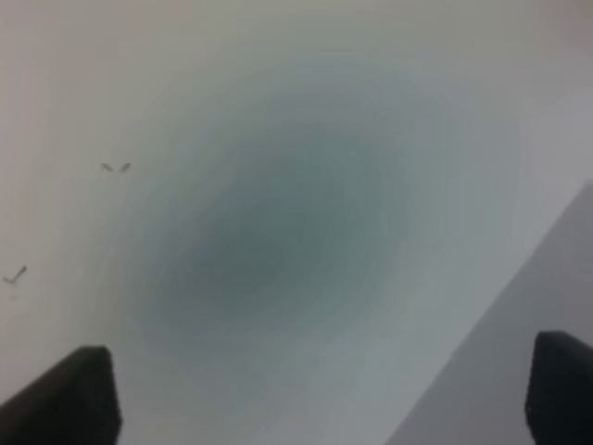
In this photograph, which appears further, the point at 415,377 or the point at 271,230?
the point at 415,377

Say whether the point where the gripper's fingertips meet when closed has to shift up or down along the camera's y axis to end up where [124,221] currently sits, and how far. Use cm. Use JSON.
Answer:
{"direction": "up", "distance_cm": 3.4}

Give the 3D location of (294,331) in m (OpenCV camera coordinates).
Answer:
(0.000, 0.075, 0.396)

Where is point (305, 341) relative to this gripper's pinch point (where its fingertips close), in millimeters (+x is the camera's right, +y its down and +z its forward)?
(3, 52, 282)

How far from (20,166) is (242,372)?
0.624 feet

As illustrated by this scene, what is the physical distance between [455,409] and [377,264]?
125 millimetres

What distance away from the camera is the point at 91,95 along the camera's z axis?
318 mm

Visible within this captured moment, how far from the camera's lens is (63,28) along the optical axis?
12.10 inches

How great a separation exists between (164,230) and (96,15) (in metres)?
0.128

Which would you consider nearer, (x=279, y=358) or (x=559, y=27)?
(x=279, y=358)

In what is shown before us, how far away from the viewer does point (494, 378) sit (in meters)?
0.427

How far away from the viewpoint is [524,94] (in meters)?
0.454

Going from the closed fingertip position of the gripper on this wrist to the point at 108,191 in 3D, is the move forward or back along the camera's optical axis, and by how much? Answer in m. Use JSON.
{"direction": "forward", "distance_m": 0.211}

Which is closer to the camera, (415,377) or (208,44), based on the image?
(208,44)

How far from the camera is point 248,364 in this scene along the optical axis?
0.385 metres

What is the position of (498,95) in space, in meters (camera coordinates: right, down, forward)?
(0.160, -0.102, 0.443)

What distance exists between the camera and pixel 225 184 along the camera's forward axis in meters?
0.360

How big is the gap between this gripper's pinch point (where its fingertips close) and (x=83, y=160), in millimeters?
248

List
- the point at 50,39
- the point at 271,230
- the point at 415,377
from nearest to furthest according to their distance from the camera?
1. the point at 50,39
2. the point at 271,230
3. the point at 415,377

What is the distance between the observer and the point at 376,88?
396 millimetres

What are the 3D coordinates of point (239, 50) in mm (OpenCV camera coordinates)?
(-34, -109, 350)

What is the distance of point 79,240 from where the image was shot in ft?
1.075

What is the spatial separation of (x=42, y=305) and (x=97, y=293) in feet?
0.100

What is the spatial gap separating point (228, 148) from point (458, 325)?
0.242 metres

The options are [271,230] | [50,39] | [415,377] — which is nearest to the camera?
[50,39]

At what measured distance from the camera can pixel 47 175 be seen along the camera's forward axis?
0.315m

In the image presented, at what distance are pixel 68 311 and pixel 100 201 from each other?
6.7 cm
